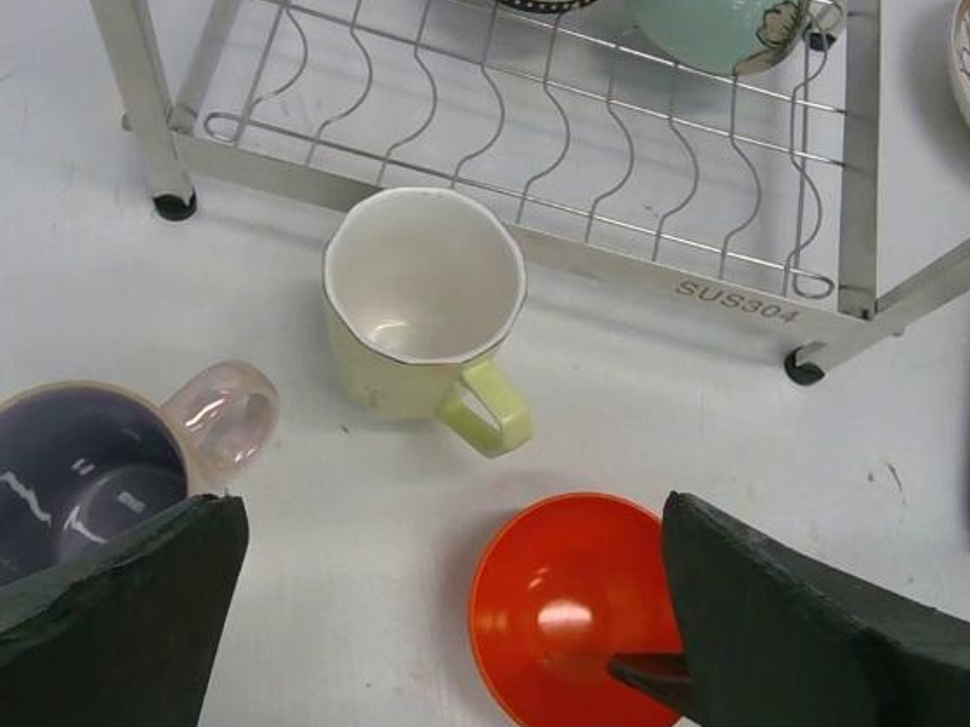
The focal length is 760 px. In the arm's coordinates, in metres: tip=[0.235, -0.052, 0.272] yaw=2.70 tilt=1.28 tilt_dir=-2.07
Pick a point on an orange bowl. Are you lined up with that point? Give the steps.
Orange bowl: at (570, 592)
Spot straight below the gripper: (366, 644)
Error right in the image ≈ 0.091 m
Error up in the image ≈ 0.022 m
Image right, in the arm's axes = (cos(yaw), sin(yaw)) = (cos(2.70), sin(2.70)) = (-0.904, 0.427)
Image up, in the arm's axes = (-sin(yaw), cos(yaw)) = (-0.427, -0.904)
Move = error right · image right + error up · image up = 0.091 · (-0.904, 0.427) + 0.022 · (-0.427, -0.904) = (-0.092, 0.019) m
Target = tip + move = (0.235, -0.052) + (-0.092, 0.019) = (0.143, -0.033) m
Distance to move = √((-0.092)² + 0.019²) = 0.094 m
Lined up (within 0.02 m)? 0.094 ≥ 0.02, so no
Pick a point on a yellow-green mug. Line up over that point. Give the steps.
Yellow-green mug: at (420, 261)
Spot straight below the gripper: (366, 644)
Error right in the image ≈ 0.012 m
Error up in the image ≈ 0.168 m
Image right, in the arm's axes = (cos(yaw), sin(yaw)) = (cos(2.70), sin(2.70)) = (-0.904, 0.427)
Image up, in the arm's axes = (-sin(yaw), cos(yaw)) = (-0.427, -0.904)
Move = error right · image right + error up · image up = 0.012 · (-0.904, 0.427) + 0.168 · (-0.427, -0.904) = (-0.083, -0.147) m
Target = tip + move = (0.235, -0.052) + (-0.083, -0.147) = (0.152, -0.199) m
Distance to move = √((-0.083)² + (-0.147)²) = 0.169 m
Lined up to begin with (within 0.02 m)? 0.169 ≥ 0.02, so no
